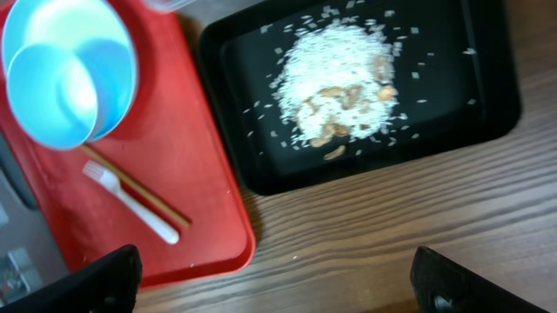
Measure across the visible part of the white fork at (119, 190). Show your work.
Physical size ≈ 16.3 cm
Edge pixels: (87, 163), (178, 239)
Size in pixels = √((178 - 87)² + (239 - 163)²) = 119 px
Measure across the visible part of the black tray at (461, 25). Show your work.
Physical size ≈ 27.6 cm
Edge pixels: (214, 111), (508, 38)
Size in pixels = √((508 - 214)² + (111 - 38)²) = 303 px
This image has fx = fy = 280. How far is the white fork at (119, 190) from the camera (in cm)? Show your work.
Depth = focal length × physical size / size in pixels = 280 × 16.3 / 119 = 38.4 cm
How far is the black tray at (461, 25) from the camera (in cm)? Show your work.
Depth = focal length × physical size / size in pixels = 280 × 27.6 / 303 = 25.5 cm
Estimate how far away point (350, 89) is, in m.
0.30
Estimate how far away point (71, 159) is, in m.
0.39
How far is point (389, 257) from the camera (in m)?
0.34
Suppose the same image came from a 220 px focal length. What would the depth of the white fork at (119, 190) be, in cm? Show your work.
Depth = focal length × physical size / size in pixels = 220 × 16.3 / 119 = 30.1 cm
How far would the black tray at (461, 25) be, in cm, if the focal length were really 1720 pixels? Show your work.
Depth = focal length × physical size / size in pixels = 1720 × 27.6 / 303 = 156.7 cm
